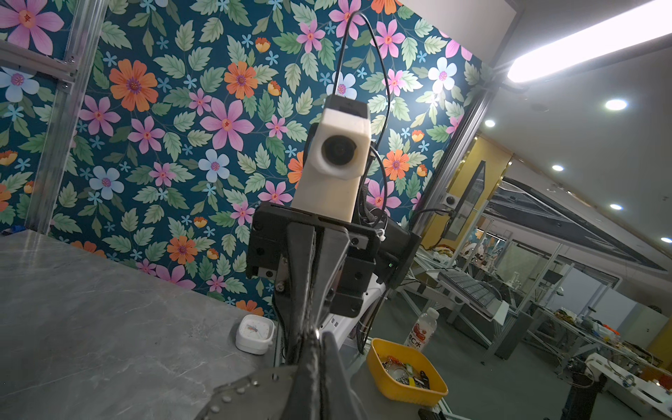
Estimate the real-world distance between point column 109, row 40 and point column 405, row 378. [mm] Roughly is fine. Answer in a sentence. The segment joining point column 109, row 40 and point column 405, row 378 has a length of 1223 mm.
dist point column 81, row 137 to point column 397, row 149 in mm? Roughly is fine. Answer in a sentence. The straight-line distance between point column 81, row 137 and point column 397, row 149 is 894 mm.
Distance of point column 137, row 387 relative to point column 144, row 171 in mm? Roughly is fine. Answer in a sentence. Taking depth into account, point column 144, row 171 and point column 137, row 387 are 511 mm apart.
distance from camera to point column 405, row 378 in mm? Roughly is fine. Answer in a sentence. The picture puts point column 405, row 378 at a depth of 745 mm.
